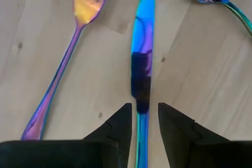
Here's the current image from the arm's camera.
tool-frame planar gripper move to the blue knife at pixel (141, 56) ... 0.001 m left, 0.030 m up
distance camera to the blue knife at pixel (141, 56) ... 0.154 m
